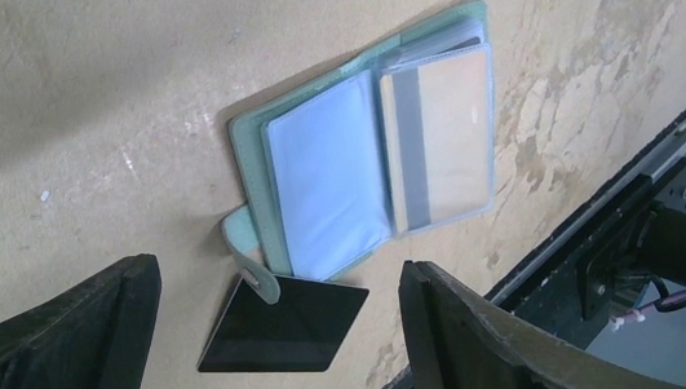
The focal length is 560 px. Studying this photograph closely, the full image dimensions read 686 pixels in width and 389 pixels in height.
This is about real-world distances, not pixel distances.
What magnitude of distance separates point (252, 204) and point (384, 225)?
0.083 metres

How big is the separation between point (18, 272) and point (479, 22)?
0.232 metres

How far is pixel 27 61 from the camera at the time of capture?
0.167m

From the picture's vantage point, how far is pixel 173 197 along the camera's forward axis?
0.706ft

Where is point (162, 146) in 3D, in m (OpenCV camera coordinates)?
(-0.068, -0.018, 0.205)

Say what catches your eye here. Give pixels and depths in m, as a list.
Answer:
- card holder [359, 167]: 0.266 m

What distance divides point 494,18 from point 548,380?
0.278 metres

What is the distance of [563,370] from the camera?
0.257ft

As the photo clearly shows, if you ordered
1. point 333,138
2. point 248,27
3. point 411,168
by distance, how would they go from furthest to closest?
1. point 411,168
2. point 333,138
3. point 248,27

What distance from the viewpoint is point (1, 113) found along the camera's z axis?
0.166 metres

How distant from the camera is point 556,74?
37.5cm

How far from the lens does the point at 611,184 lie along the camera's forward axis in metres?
0.489

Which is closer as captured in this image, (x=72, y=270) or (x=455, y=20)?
(x=72, y=270)

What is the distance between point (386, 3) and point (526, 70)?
132 millimetres

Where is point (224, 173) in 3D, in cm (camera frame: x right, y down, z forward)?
(-4.9, -0.9, 22.7)

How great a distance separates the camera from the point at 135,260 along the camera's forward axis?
0.431 feet

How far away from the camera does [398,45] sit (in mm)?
267

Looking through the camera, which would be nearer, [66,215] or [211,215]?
[66,215]
